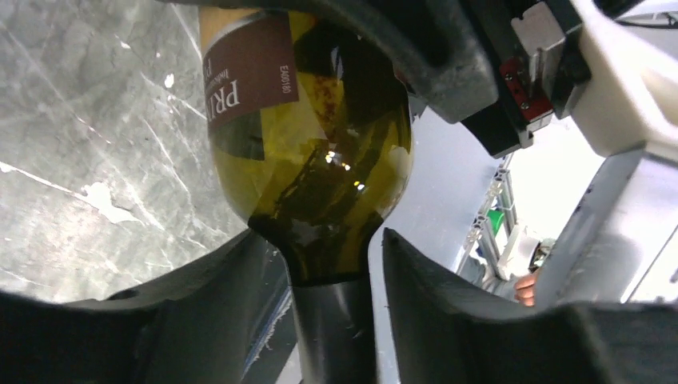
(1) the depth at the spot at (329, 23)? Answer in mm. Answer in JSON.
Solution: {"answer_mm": 98}
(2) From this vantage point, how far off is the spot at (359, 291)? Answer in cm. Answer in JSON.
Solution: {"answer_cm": 11.3}
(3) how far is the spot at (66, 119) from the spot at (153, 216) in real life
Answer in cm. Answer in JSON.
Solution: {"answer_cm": 7.5}
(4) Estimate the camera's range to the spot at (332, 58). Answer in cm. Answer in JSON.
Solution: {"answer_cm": 9.8}
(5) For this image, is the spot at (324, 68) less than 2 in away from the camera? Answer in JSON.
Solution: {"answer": false}
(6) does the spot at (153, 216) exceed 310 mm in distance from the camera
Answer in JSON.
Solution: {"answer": false}
